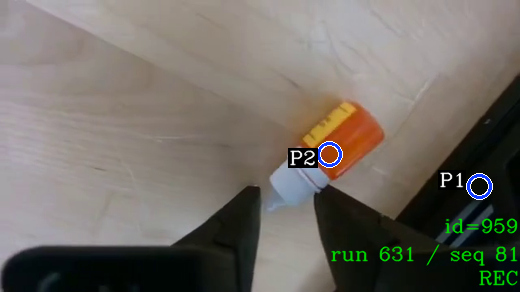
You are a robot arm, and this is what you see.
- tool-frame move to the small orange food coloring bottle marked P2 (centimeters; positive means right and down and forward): [1.1, -2.5, -2.0]
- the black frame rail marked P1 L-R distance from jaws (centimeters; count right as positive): 7.8
